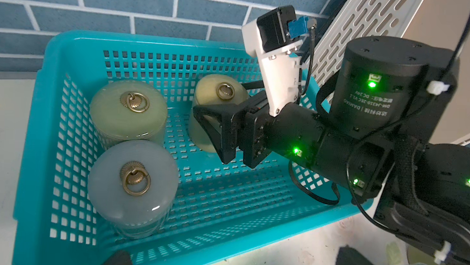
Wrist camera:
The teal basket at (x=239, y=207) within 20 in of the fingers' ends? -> Yep.
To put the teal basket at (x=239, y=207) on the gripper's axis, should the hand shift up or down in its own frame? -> Down.
